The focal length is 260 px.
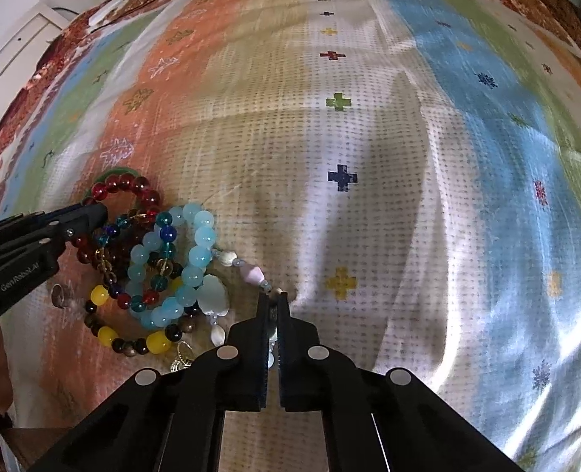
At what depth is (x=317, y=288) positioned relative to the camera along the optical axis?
4.79 inches

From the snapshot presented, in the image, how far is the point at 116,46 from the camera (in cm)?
30.2

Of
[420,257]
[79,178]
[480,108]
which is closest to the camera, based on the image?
[420,257]

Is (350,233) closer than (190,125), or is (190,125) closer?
(350,233)

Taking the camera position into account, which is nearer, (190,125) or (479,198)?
(479,198)

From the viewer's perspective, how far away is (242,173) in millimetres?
150

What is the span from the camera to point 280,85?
0.562ft

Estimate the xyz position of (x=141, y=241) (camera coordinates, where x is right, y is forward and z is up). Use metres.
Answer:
(-0.091, 0.142, -0.003)

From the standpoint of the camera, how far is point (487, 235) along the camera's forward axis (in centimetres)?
11.2

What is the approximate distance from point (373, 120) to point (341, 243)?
83 millimetres

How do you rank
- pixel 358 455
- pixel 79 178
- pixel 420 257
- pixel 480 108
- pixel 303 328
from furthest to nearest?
pixel 79 178 → pixel 480 108 → pixel 420 257 → pixel 303 328 → pixel 358 455

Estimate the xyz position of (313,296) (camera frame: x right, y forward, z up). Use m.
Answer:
(0.011, 0.121, -0.028)

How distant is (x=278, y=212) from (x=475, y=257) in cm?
10.9

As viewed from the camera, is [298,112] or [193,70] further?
[193,70]

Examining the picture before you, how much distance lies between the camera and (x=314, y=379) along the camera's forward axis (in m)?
0.067

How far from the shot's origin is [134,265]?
0.134 meters

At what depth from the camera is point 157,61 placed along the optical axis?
0.235 m

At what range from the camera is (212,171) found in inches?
6.12

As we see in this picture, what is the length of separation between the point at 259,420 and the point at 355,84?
21.3 centimetres

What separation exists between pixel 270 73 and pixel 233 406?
21.3 cm

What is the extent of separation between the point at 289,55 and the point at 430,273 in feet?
0.649

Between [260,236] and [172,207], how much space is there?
0.061 meters

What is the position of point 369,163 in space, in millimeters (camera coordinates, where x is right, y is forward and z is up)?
(45, 138, 40)
